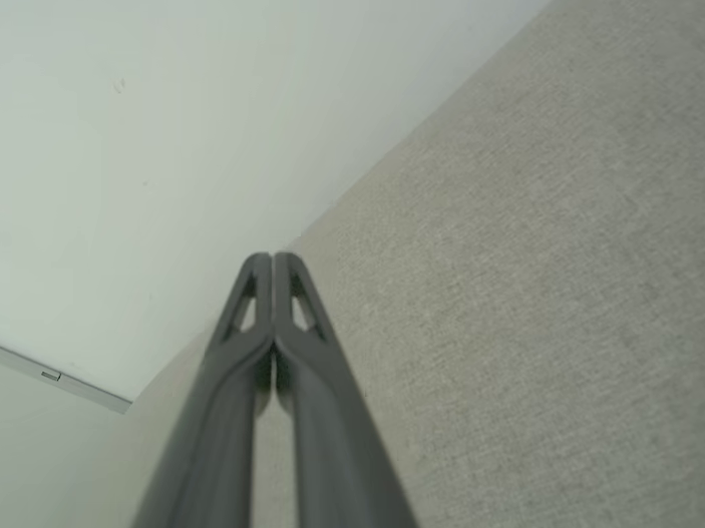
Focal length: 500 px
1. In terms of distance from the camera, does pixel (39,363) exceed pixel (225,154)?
Yes
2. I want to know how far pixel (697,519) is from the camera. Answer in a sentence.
Pixel (697,519) sits about 16.8 centimetres away.
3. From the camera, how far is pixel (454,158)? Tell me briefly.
Depth: 36.2 centimetres.
